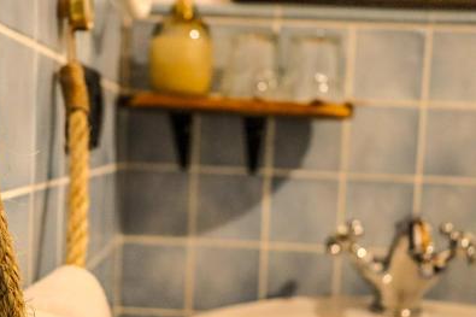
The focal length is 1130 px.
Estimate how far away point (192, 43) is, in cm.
220.1
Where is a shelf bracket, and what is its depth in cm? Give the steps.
Position in the image: (182, 136)
Endpoints: (180, 112), (184, 169)
Size in the image = √((184 − 180)² + (169 − 112)²) = 57 px
Actual size ≈ 11.9 cm
Depth = focal length × actual size ÷ size in the image = 1130 × 11.9 ÷ 57 = 235.9 cm
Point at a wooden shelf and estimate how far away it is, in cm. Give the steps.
Position in the image: (229, 106)
Endpoints: (121, 101), (350, 116)
Size in the image = √((350 − 121)² + (116 − 101)²) = 229 px
Actual size ≈ 45.2 cm
Depth = focal length × actual size ÷ size in the image = 1130 × 45.2 ÷ 229 = 223.0 cm
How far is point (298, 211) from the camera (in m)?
2.387
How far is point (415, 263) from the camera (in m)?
2.215
